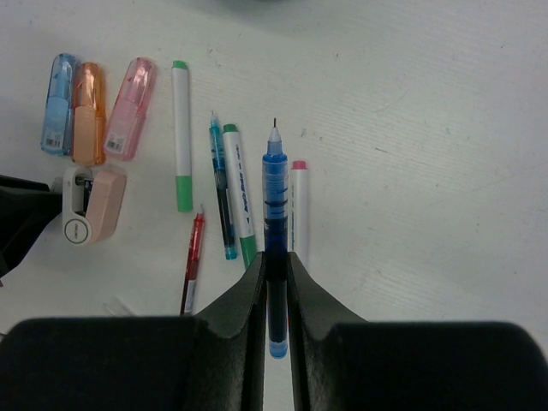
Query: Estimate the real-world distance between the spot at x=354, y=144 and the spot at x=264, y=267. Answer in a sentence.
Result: It's about 17.4 centimetres.
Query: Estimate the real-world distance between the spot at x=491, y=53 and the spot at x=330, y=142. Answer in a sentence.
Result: It's about 13.6 centimetres.
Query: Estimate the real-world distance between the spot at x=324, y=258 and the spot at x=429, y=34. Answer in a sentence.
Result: It's about 19.2 centimetres.
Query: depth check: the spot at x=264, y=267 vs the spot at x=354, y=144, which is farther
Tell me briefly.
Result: Looks like the spot at x=354, y=144.
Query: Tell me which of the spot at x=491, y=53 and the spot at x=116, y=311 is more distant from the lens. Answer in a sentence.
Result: The spot at x=116, y=311 sits farther back.
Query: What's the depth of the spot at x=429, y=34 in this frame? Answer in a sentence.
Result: Its depth is about 25.4 centimetres.
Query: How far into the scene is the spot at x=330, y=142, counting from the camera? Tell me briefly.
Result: Somewhere near 27.1 centimetres.
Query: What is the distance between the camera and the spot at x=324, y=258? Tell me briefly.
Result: Looks like 28.2 centimetres.
